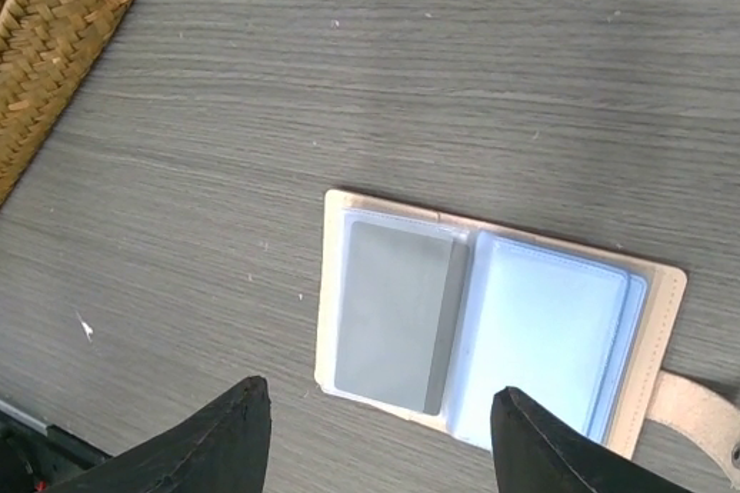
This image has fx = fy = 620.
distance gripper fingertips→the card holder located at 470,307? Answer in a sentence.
The card holder located at 470,307 lies roughly 5.0 inches from the fingertips.
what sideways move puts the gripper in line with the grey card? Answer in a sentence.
The left/right gap between the gripper fingers and the grey card measures 0.3 inches right.
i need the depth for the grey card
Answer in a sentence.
Measured from the camera, the grey card is 10.7 inches away.
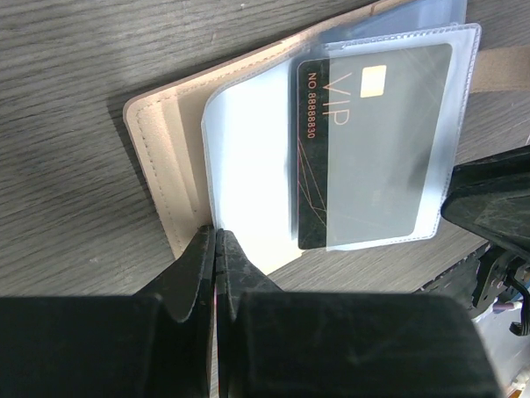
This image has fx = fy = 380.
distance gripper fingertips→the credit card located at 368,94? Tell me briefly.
The credit card lies roughly 3.1 inches from the fingertips.
